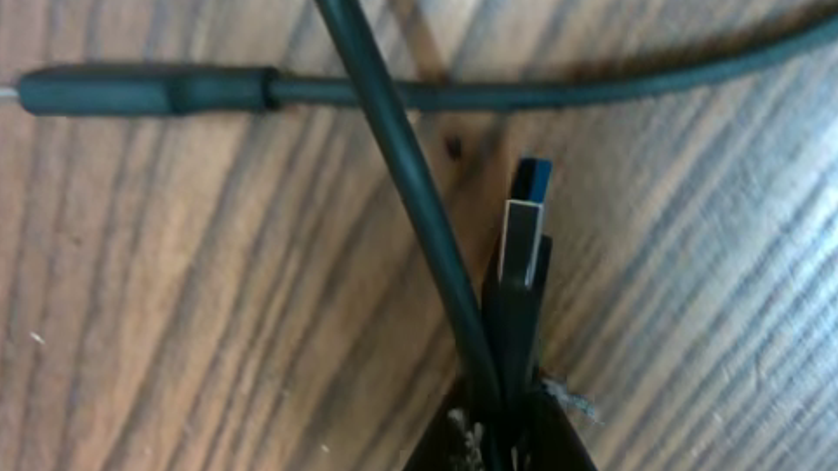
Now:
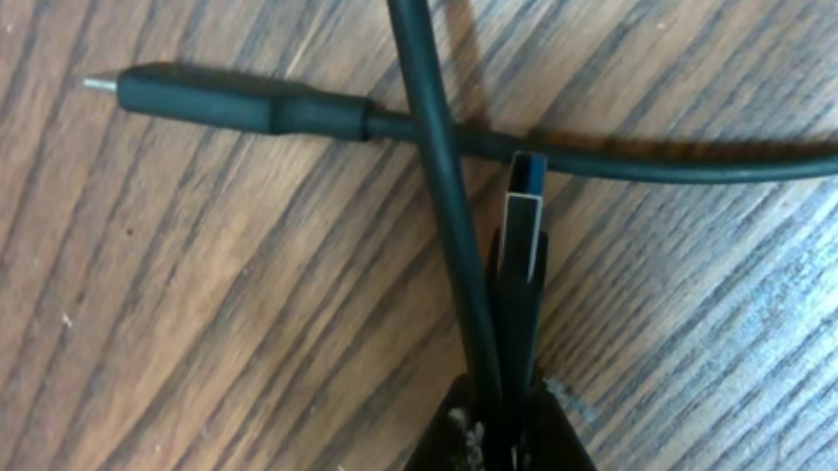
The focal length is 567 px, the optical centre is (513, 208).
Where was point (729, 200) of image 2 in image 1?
[662, 114]
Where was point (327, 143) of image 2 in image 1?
[245, 120]
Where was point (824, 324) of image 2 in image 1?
[785, 232]
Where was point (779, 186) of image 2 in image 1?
[711, 92]
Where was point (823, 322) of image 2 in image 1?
[782, 231]
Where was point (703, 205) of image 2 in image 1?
[634, 124]
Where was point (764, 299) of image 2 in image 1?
[716, 215]
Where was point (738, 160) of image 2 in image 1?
[662, 72]
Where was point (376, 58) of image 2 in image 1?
[278, 26]
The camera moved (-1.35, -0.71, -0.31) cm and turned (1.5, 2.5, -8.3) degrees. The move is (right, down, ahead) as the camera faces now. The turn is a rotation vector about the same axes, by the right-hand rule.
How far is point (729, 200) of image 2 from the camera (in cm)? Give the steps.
In image 1: (662, 114)
Lens distortion: small
Corrected for the turn = (662, 114) rotated by (-1.5, -2.5, 8.3) degrees = (646, 150)
Shift in x = 646 - 729 = -83 px
Pixels from centre = 646 - 513 = 133 px
Depth = (focal length · move right - pixels from centre · move ahead) / shift = (567 · (-1.35) - 133 · (-0.31)) / (-83) = (-765.45 - (-41.23)) / (-83) = -724.22 / (-83) = 8.7 cm
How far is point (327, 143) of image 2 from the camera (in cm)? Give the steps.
In image 1: (245, 120)
Lens distortion: small
Corrected for the turn = (245, 120) rotated by (-1.5, -2.5, 8.3) degrees = (230, 93)
Shift in x = 230 - 327 = -97 px
Pixels from centre = 230 - 513 = -283 px
Depth = (focal length · move right - pixels from centre · move ahead) / shift = (567 · (-1.35) - (-283) · (-0.31)) / (-97) = (-765.45 - 87.73) / (-97) = -853.18 / (-97) = 8.8 cm
